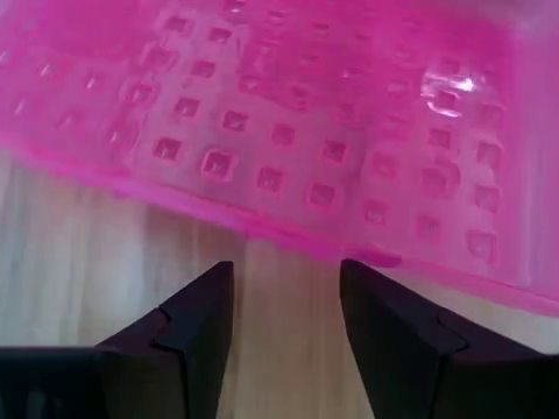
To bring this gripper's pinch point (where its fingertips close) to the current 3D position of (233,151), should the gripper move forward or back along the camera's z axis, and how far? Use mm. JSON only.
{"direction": "forward", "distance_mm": 20}

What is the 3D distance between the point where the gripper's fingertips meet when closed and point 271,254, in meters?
0.020

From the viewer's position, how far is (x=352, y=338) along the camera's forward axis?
0.097 m

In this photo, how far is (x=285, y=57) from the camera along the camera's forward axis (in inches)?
5.74

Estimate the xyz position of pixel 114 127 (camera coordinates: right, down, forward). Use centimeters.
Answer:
(-5.7, -2.8, 12.7)

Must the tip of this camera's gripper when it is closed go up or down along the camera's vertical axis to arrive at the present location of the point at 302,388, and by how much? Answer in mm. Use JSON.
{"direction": "down", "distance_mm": 37}

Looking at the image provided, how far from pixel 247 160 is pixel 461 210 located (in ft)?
0.241

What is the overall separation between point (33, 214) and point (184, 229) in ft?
0.177

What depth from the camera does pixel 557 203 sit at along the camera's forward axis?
13.2 cm

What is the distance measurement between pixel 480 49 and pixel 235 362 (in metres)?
0.153

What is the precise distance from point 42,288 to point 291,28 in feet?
0.437

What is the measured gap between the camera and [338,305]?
0.420 feet

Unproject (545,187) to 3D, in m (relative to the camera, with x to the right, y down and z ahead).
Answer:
(0.091, -0.007, 0.135)

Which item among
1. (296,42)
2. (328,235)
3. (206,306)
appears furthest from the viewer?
(296,42)

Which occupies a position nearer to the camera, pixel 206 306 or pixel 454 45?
pixel 206 306

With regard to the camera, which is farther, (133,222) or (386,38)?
(386,38)

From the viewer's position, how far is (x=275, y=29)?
15.0cm

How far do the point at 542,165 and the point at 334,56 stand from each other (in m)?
0.084

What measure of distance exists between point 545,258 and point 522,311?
0.020 m

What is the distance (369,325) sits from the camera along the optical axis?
86 mm

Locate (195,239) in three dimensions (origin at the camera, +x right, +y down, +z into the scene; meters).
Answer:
(-0.029, 0.010, 0.128)

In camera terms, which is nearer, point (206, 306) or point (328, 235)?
point (206, 306)

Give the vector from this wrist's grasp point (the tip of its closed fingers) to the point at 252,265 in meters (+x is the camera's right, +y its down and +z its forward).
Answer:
(-0.013, -0.001, 0.019)

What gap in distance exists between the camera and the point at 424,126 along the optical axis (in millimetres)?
141

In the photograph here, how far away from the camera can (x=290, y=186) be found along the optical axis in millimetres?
127

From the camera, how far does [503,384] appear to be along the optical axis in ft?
0.157

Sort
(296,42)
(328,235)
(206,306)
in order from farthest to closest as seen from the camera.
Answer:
(296,42), (328,235), (206,306)
